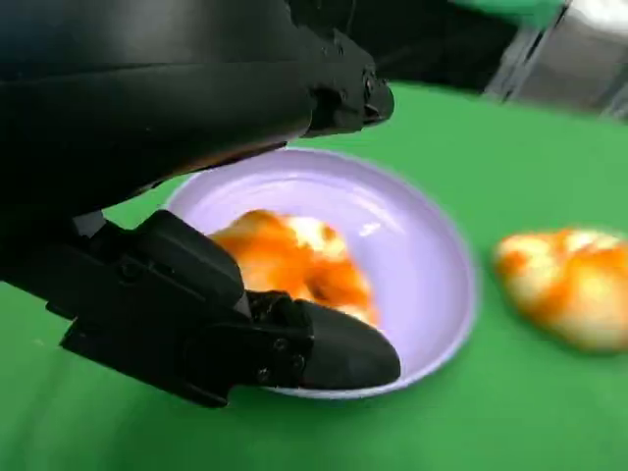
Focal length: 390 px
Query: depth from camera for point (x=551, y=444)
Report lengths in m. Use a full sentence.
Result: Looking through the camera, point (x=551, y=444) is about 0.199m away.
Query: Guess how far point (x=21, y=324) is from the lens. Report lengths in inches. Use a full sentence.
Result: From where the picture was taken, point (x=21, y=324) is about 7.7in away.
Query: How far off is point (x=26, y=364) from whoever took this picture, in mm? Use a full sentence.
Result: The distance between the lens and point (x=26, y=364) is 183mm.
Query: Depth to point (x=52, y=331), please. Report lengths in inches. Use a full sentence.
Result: Point (x=52, y=331) lies at roughly 7.8in from the camera.
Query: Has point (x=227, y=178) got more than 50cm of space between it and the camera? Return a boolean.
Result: False
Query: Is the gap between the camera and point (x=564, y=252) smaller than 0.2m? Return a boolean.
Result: False
